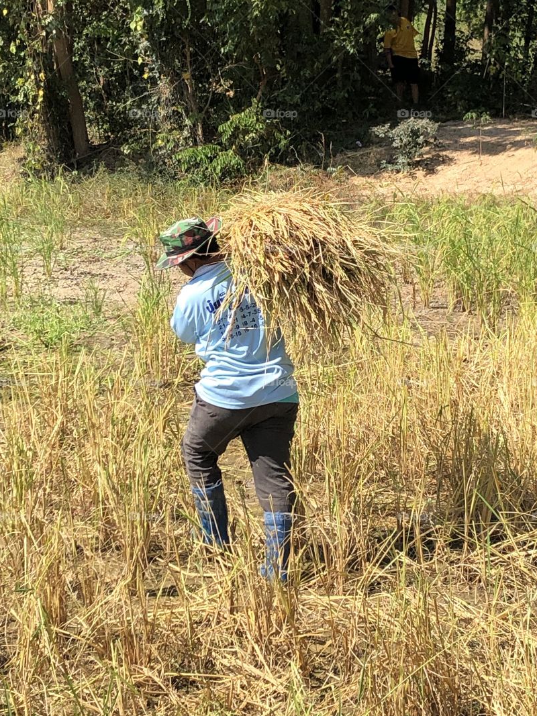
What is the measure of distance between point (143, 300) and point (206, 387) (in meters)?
2.35

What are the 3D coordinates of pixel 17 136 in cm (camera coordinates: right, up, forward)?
(-379, 334, 1389)

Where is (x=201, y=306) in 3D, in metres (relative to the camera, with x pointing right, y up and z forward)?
(-0.22, 0.17, 3.08)

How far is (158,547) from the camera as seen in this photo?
346cm

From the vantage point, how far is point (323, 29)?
12174 mm

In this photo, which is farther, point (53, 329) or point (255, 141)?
point (255, 141)

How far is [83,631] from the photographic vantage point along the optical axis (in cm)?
275

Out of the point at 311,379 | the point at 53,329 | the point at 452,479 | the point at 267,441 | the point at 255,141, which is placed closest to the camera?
the point at 267,441

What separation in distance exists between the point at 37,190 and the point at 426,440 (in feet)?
21.2

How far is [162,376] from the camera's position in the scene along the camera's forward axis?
5.02 meters

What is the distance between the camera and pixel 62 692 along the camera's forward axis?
254cm

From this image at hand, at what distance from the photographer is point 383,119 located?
13.3 metres

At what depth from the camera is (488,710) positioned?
2.39 metres

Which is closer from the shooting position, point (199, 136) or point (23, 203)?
point (23, 203)

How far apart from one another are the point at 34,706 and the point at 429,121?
34.9 ft

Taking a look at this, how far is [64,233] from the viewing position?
8355 millimetres

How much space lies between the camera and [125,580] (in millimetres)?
2788

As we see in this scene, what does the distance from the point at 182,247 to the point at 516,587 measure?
1533mm

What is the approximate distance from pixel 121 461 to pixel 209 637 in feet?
3.21

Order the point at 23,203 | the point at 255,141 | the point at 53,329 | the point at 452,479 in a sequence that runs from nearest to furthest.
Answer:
the point at 452,479 < the point at 53,329 < the point at 23,203 < the point at 255,141

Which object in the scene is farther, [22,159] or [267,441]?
[22,159]

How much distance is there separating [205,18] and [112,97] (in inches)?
108

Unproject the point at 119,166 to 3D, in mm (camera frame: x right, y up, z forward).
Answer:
(-2032, 2624, 12612)
